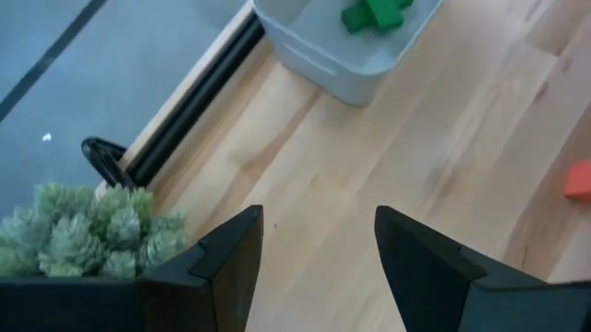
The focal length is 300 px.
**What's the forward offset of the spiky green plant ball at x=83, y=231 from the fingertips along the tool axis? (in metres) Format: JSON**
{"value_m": 0.053}

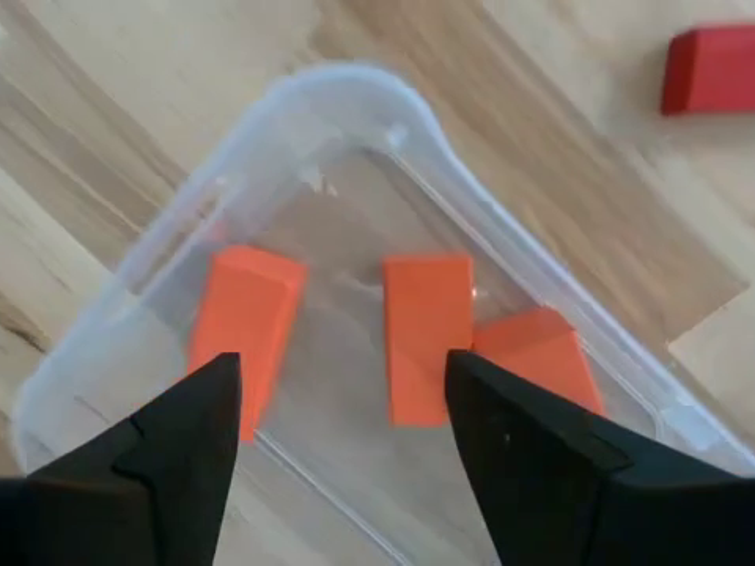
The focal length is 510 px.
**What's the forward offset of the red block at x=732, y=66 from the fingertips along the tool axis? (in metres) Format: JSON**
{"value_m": 0.067}

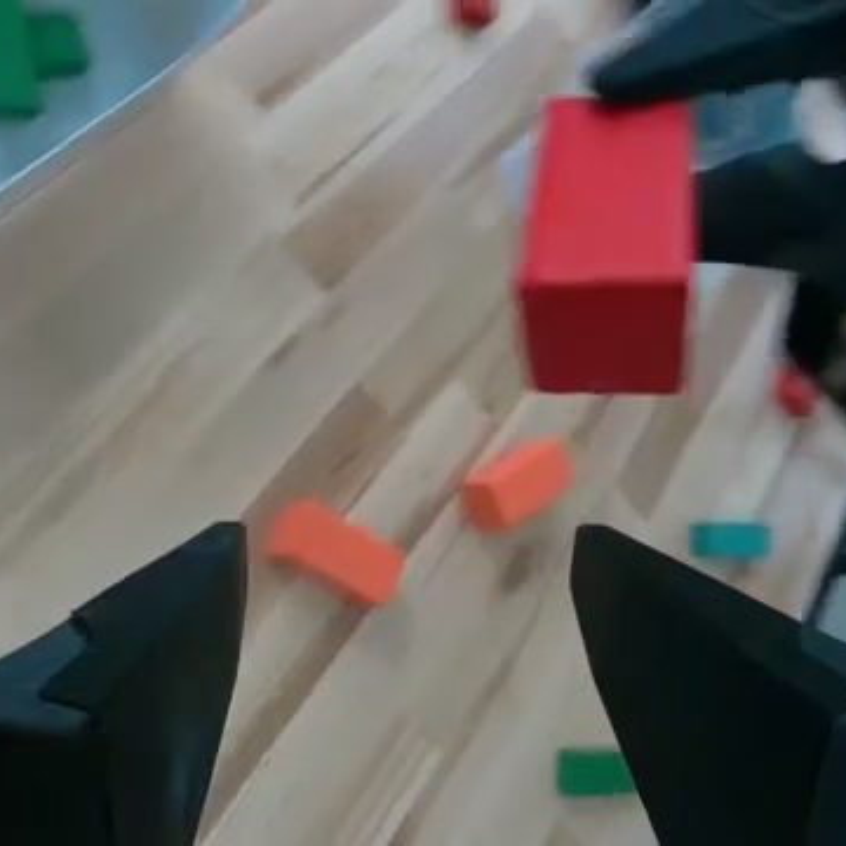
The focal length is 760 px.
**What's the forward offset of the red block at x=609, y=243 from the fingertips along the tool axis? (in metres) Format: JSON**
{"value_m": 0.049}

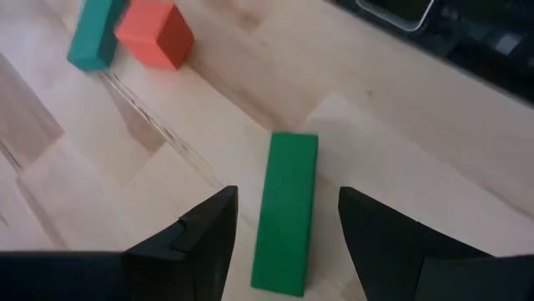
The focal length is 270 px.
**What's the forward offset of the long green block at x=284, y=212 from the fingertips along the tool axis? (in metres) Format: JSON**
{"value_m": 0.010}

